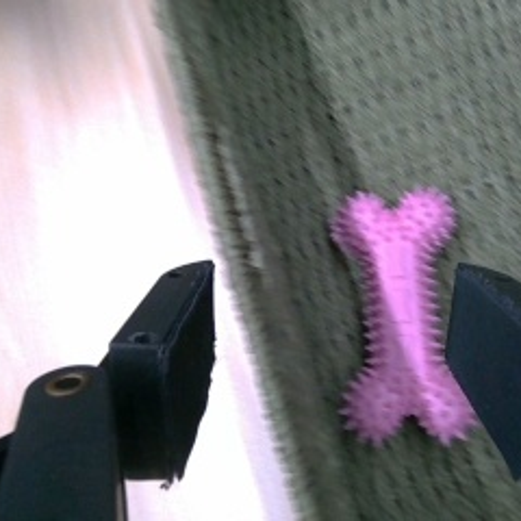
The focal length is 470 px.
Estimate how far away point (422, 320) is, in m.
0.212
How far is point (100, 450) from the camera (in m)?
0.055
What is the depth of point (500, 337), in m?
0.084
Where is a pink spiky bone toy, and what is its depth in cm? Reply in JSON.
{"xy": [396, 311], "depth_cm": 21.4}
